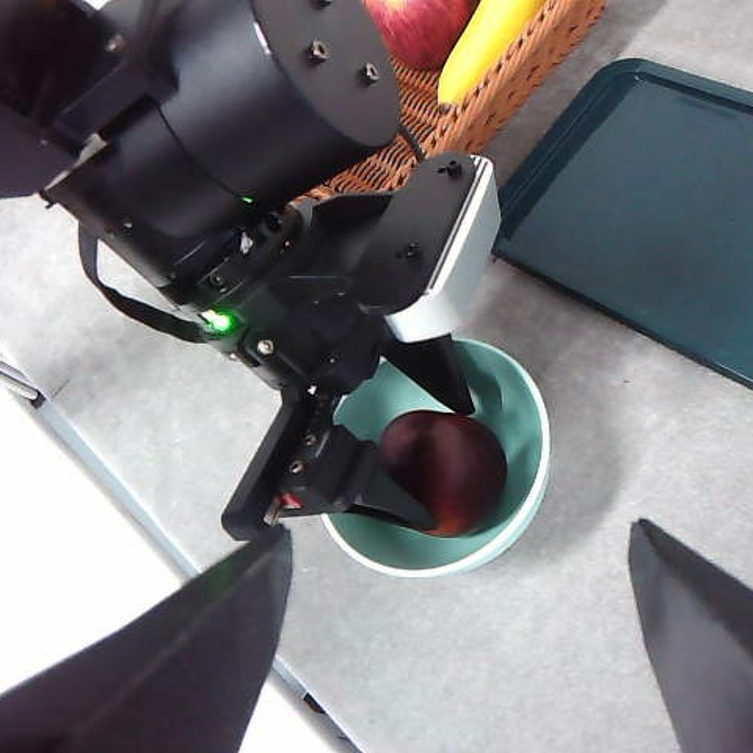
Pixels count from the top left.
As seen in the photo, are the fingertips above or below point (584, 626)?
Above

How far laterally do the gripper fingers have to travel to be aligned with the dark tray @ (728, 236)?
Right 0.149m

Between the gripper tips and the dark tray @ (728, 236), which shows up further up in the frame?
The dark tray @ (728, 236)

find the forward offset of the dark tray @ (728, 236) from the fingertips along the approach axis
0.287m

